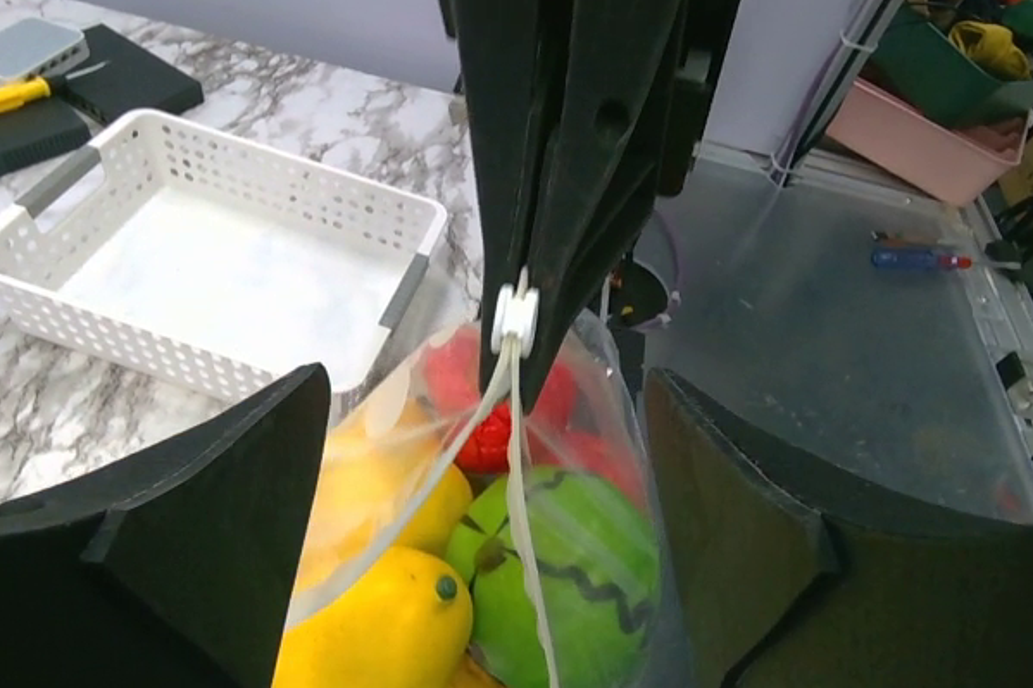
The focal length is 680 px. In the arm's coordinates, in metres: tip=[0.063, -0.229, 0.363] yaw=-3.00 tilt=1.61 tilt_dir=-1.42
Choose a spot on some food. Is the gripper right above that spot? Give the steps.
Food: pixel (597, 550)
Going straight down, the gripper lands at: (443, 557)
Gap right in the image ≈ 0.047 m
Gap up in the image ≈ -0.003 m
Image right, in the arm's axes = (cos(yaw), sin(yaw)) = (cos(-3.00), sin(-3.00)) = (-0.990, -0.141)
Image up, in the arm's axes = (-sin(yaw), cos(yaw)) = (0.141, -0.990)
Move = gap right · image right + gap up · image up = 0.047 · (-0.990, -0.141) + (-0.003) · (0.141, -0.990) = (-0.047, -0.004) m
Goal = tip + move = (0.063, -0.229) + (-0.047, -0.004) = (0.016, -0.233) m
Length of the move = √((-0.047)² + (-0.004)²) = 0.047 m
Lined up (within 0.02 m)? 0.047 ≥ 0.02, so no
